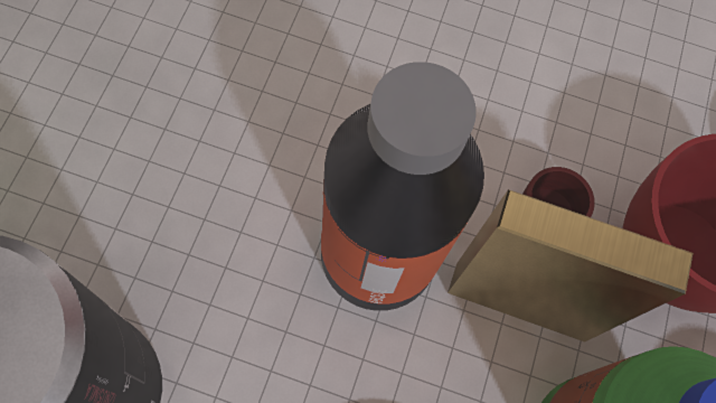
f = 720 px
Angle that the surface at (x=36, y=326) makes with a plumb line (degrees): 90°
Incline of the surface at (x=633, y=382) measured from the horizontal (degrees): 56°
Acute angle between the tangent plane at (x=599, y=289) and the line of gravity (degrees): 0°
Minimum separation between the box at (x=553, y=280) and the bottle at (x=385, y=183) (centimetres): 0.9 centimeters
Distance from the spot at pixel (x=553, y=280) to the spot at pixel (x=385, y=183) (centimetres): 9.0 centimeters
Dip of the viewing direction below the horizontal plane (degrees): 69°
